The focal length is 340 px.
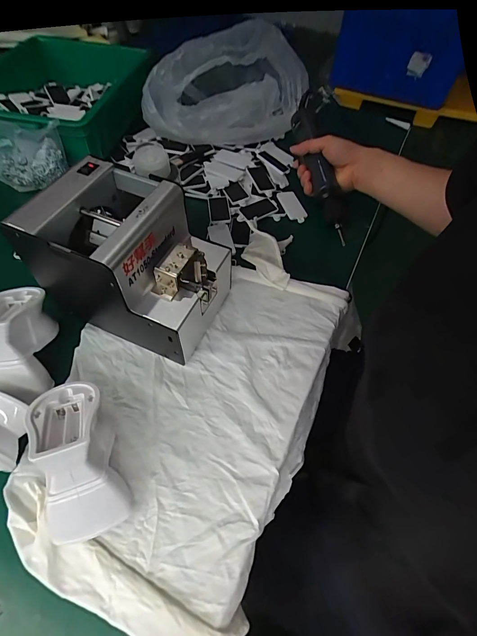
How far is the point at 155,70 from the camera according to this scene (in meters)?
0.511

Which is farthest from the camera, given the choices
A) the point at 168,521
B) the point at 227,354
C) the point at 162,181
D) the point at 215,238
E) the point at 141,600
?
the point at 215,238

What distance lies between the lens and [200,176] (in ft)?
1.846

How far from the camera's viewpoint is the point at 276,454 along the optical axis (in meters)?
0.344

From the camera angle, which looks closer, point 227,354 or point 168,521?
point 168,521

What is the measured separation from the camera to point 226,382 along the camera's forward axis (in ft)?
1.252

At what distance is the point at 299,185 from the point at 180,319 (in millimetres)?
356

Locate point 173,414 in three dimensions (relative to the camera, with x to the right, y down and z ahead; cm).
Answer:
(-7.0, 10.3, 36.2)

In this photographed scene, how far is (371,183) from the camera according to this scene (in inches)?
20.24

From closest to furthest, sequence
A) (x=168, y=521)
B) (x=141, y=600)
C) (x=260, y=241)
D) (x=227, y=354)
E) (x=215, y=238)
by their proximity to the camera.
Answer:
(x=141, y=600)
(x=168, y=521)
(x=227, y=354)
(x=260, y=241)
(x=215, y=238)

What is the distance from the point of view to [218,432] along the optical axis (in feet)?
1.155

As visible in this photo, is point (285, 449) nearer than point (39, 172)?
Yes

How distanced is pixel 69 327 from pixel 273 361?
0.246m

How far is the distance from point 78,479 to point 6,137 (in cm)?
51.6

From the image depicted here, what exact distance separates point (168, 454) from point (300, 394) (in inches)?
6.09

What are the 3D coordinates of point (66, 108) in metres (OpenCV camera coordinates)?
(-0.292, -0.357, 0.572)

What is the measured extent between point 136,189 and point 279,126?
1.339 ft

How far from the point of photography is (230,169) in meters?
0.571

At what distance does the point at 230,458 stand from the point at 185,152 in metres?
0.516

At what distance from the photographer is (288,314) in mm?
436

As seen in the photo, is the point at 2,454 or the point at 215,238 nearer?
the point at 2,454

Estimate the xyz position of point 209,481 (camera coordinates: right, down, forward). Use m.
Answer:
(-0.028, 0.160, 0.327)

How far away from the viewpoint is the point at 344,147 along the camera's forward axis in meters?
0.514
